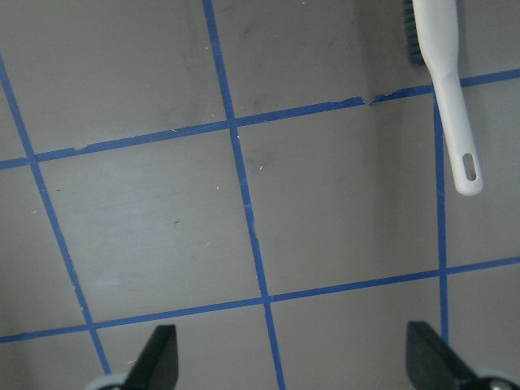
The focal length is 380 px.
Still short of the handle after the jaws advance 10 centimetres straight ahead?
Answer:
Yep
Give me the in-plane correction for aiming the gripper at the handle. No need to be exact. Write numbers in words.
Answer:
Right: eighteen centimetres, up: ten centimetres
